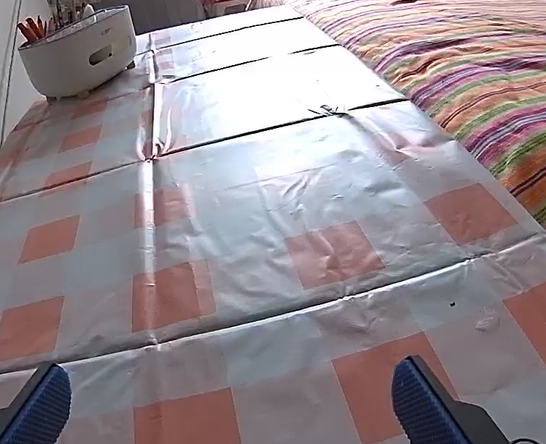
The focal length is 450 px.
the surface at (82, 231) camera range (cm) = 36.8
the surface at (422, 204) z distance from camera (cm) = 33.2
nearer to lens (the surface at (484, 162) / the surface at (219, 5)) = surface at (484, 162)
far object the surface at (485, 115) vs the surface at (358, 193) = surface at (485, 115)
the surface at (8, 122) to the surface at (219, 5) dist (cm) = 157.7
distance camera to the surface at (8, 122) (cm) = 99.5
